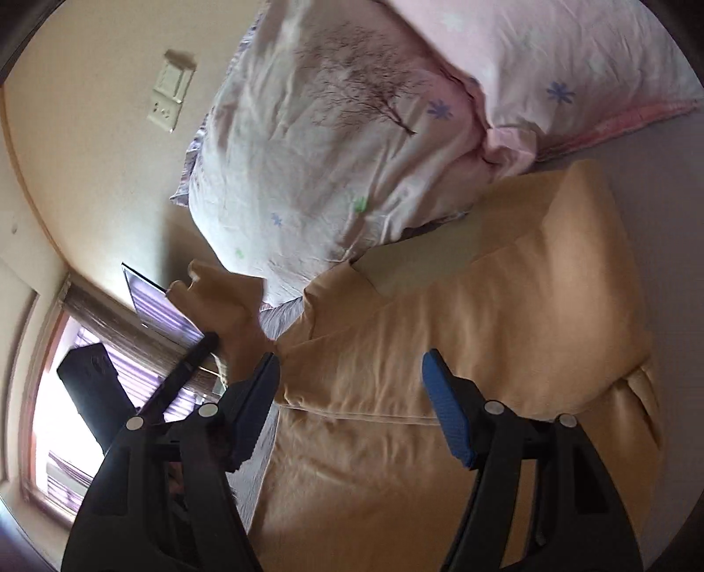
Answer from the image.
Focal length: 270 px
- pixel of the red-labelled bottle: No red-labelled bottle in view
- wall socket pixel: (169, 92)
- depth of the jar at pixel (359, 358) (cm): Not in frame
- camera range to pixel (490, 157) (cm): 22.7
